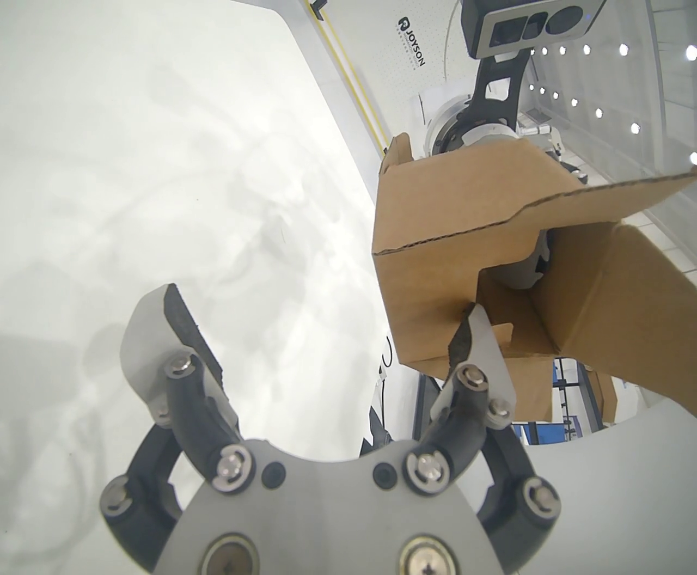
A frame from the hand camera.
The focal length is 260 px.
### what depth is the point at (295, 355) at
Answer in feet. Roughly is fine.
1 foot

### Which has the lower depth value, the point at (480, 433) or the point at (373, 164)?
the point at (480, 433)

### For my depth test, please say which of the point at (364, 115) and the point at (397, 9) is the farther object.
the point at (364, 115)

### What's the straight distance from the point at (364, 115) over to the point at (295, 355) in feet? Roughly is fine.
10 feet

### Work out whether the point at (335, 29) or the point at (483, 413) is the more distant one.
the point at (335, 29)

